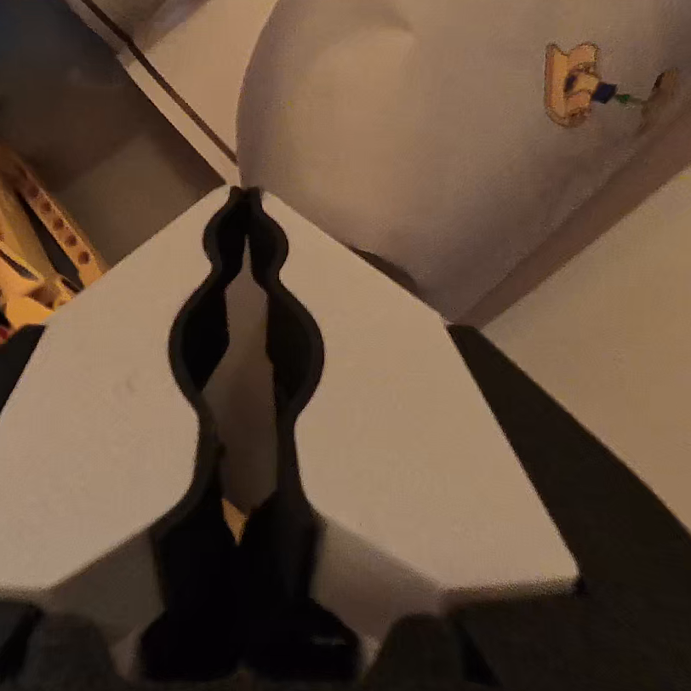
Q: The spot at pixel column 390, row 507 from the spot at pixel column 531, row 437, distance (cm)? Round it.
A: 2 centimeters
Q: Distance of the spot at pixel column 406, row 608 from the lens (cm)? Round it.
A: 7 centimeters
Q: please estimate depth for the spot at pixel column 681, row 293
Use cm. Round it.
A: 20 centimeters
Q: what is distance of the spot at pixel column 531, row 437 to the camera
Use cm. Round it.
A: 8 centimeters
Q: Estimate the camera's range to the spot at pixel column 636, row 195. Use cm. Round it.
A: 20 centimeters
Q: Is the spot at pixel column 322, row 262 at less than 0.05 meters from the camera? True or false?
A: false
